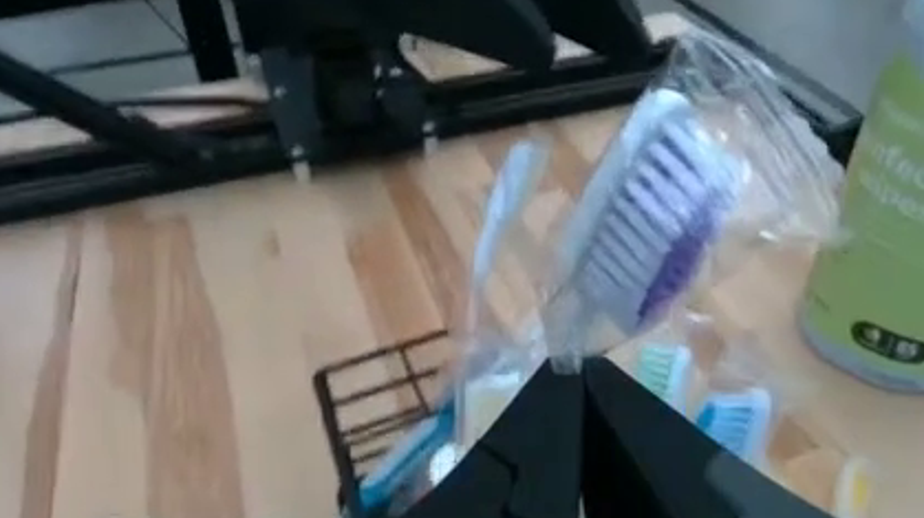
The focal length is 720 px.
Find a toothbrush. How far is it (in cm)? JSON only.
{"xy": [669, 369], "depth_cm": 19.8}
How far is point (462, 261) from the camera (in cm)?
50.0
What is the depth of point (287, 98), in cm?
60.5
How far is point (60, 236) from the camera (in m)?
0.517
